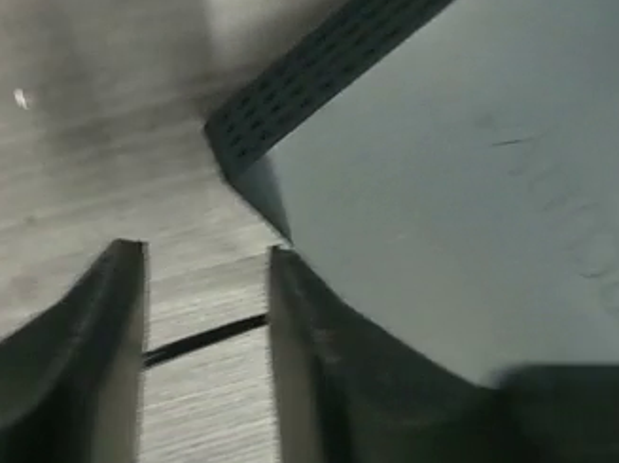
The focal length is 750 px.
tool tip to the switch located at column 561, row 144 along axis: 1.9 cm
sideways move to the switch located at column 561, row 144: 7.4 cm right
